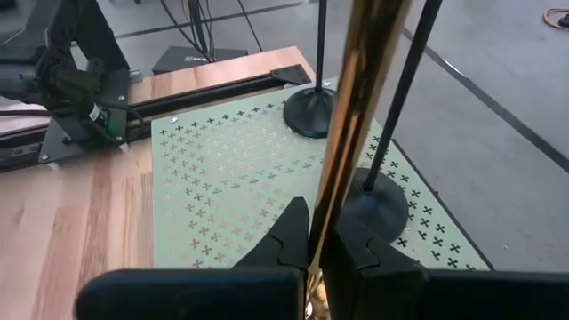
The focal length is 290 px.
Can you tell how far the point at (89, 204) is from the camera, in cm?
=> The depth is 39.8 centimetres.
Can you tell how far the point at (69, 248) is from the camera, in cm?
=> The depth is 35.8 centimetres.
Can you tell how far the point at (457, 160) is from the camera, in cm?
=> The depth is 144.3 centimetres.
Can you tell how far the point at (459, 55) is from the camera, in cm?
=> The depth is 201.3 centimetres.
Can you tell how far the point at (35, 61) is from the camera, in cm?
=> The depth is 34.8 centimetres.
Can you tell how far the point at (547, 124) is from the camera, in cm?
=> The depth is 157.5 centimetres.
